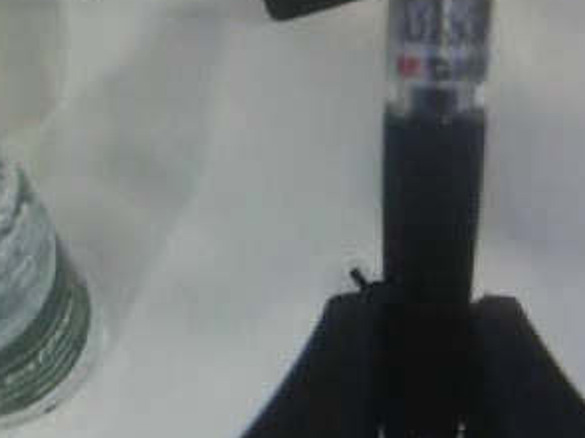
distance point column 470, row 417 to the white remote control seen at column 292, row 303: Not in frame.
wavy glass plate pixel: No wavy glass plate in this image.
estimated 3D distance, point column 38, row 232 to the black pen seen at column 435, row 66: 195mm.
